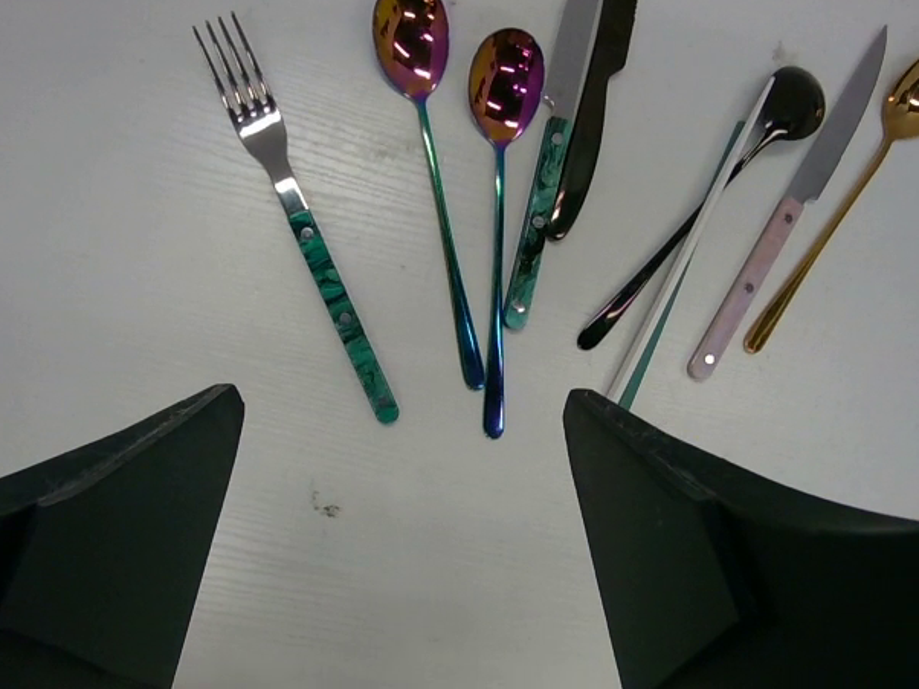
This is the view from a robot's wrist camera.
How far are the tips of the gripper jaws from the green-handled fork at (x=301, y=216)? Measure in centimeters. Leave out the unit. Answer: 17.0
how far sideways is the black spoon at (x=790, y=101) from the tool tip
Measure in centimeters. Answer: 20.5 to the right
Where does the black knife at (x=599, y=93) sit laterally compared with the fingertips? Measure in centimeters. Answer: 9.8 to the right
Which way, and how far, should the hand shift sideways to be centered on the green-handled knife at (x=541, y=216)? Measure in centimeters. Answer: 6.6 to the right
How far forward is the black knife at (x=599, y=93), measured from the fingertips along where the gripper points? Measure in centimeters. Leave out the unit. Answer: 21.9
Is the gold spoon at (x=902, y=101) inside 78 centimetres of the manipulator's finger tips? Return a boolean. Answer: true
left or right for the pink-handled knife at (x=774, y=248) Answer: right
